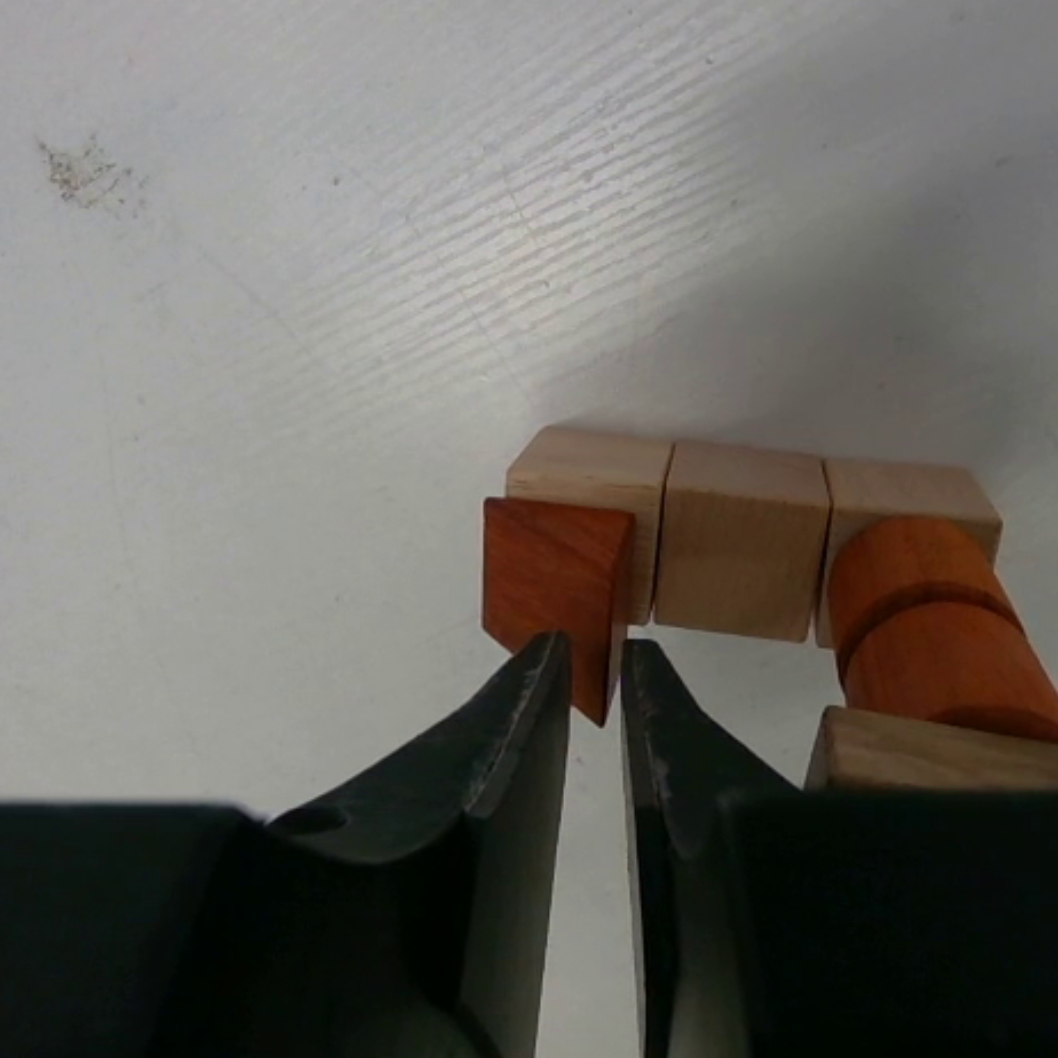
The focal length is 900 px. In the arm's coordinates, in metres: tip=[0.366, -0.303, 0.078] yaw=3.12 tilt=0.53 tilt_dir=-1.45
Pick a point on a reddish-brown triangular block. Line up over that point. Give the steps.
Reddish-brown triangular block: pixel (557, 559)
Where the gripper would land: (595, 647)
Error right in the picture ≈ -0.007 m
Error up in the picture ≈ 0.013 m
Picture right, in the arm's axes = (cos(yaw), sin(yaw)) = (cos(3.12), sin(3.12)) = (-1.000, 0.022)
Picture up, in the arm's axes = (-sin(yaw), cos(yaw)) = (-0.022, -1.000)
Move = error right · picture right + error up · picture up = -0.007 · (-1.000, 0.022) + 0.013 · (-0.022, -1.000) = (0.007, -0.013) m
New position = tip + move = (0.366, -0.303) + (0.007, -0.013) = (0.373, -0.316) m
Length of the move = √(0.007² + (-0.013)²) = 0.015 m
Lined up before moving (within 0.02 m)? 0.015 < 0.02, so yes
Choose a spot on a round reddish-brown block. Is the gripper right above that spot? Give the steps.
Round reddish-brown block: pixel (944, 662)
Where the gripper would land: (595, 647)
Error right in the picture ≈ 0.050 m
Error up in the picture ≈ 0.014 m
Picture right, in the arm's axes = (cos(yaw), sin(yaw)) = (cos(3.12), sin(3.12)) = (-1.000, 0.022)
Picture up, in the arm's axes = (-sin(yaw), cos(yaw)) = (-0.022, -1.000)
Move = error right · picture right + error up · picture up = 0.050 · (-1.000, 0.022) + 0.014 · (-0.022, -1.000) = (-0.050, -0.013) m
New position = tip + move = (0.366, -0.303) + (-0.050, -0.013) = (0.316, -0.316) m
Length of the move = √((-0.050)² + (-0.013)²) = 0.052 m
Lined up (within 0.02 m)? 0.052 ≥ 0.02, so no
